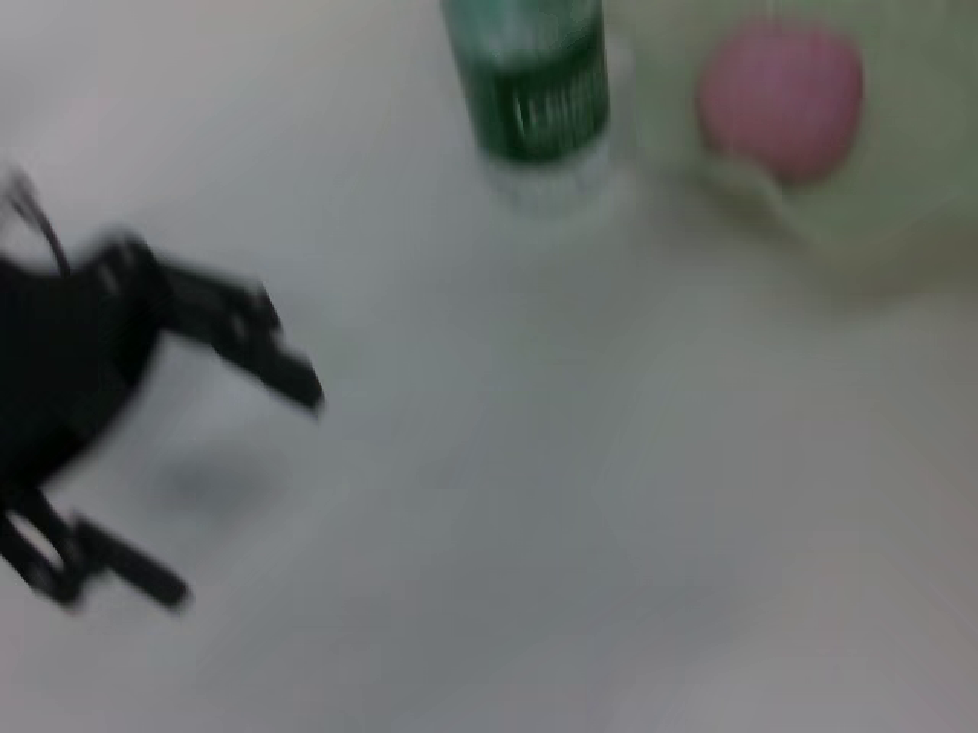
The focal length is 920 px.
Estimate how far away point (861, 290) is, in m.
0.355
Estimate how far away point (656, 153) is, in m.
0.407
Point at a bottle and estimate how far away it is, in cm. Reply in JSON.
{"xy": [531, 61], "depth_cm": 33.9}
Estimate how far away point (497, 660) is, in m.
0.310
